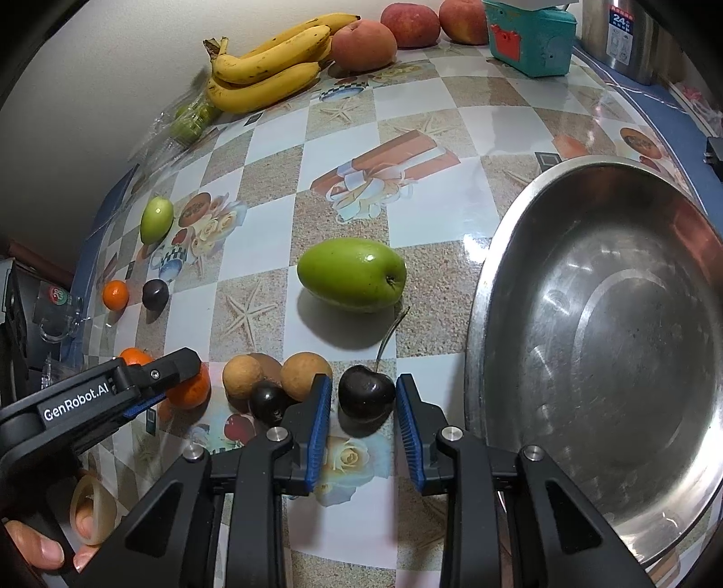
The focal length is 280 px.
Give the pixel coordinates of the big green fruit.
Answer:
(351, 275)

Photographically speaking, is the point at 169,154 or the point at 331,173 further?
the point at 169,154

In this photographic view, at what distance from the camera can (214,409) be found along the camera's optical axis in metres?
0.166

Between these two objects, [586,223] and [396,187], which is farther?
[396,187]

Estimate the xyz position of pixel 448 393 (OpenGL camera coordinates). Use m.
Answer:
(0.043, -0.040, -0.127)

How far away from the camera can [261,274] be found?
18.3cm

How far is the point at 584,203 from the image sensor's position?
11.0cm

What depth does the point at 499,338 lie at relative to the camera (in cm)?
10.6

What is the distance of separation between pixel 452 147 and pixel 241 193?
18.1 cm

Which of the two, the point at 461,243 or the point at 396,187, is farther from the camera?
the point at 396,187

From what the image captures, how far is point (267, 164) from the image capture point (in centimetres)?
21.7

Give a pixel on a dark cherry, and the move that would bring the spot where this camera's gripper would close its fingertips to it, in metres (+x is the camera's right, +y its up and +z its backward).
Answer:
(366, 392), offset (0.002, 0.000, 0.007)

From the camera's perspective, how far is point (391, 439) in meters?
0.129

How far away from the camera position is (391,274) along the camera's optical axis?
12.5 centimetres

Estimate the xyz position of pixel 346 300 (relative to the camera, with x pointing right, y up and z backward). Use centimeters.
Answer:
(-0.6, 0.5, -12.9)

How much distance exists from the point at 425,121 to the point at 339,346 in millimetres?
179

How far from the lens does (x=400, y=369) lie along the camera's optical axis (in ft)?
0.451

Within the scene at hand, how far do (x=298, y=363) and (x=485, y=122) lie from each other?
21.2 cm

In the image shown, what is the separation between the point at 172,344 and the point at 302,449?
0.628 feet
